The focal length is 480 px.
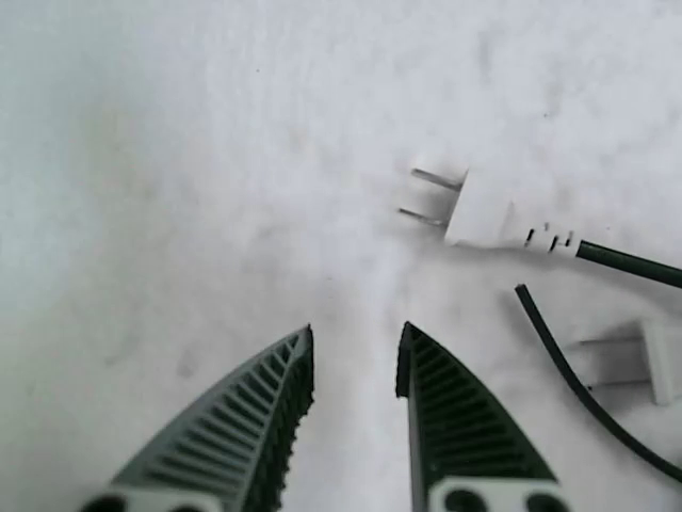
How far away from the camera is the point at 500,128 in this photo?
0.135 meters

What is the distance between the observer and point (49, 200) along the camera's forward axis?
0.505 feet

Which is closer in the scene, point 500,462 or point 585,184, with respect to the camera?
point 500,462

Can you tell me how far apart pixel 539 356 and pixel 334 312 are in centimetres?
5.8

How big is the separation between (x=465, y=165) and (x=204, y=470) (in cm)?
10.1

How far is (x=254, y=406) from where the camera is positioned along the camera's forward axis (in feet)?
0.320

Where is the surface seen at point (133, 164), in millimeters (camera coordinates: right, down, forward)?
(-60, -26, 150)

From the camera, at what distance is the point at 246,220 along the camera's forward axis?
5.70 inches

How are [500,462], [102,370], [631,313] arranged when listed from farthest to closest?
1. [102,370]
2. [631,313]
3. [500,462]

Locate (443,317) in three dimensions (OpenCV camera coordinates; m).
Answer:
(0.032, 0.019, 0.137)

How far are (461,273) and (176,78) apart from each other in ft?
0.337

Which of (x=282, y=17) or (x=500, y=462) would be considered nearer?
(x=500, y=462)

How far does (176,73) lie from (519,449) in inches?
5.30

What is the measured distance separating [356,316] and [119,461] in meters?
0.086

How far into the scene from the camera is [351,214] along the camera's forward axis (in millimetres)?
140

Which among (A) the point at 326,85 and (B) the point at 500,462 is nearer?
(B) the point at 500,462

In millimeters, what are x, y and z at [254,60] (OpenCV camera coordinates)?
(-22, -56, 144)

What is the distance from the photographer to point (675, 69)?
0.419 ft

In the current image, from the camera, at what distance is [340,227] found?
141 millimetres

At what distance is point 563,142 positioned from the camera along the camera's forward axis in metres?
0.132

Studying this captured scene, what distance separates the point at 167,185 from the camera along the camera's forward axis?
0.148m

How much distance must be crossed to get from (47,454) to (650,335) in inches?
7.02

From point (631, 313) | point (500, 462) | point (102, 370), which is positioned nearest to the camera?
point (500, 462)
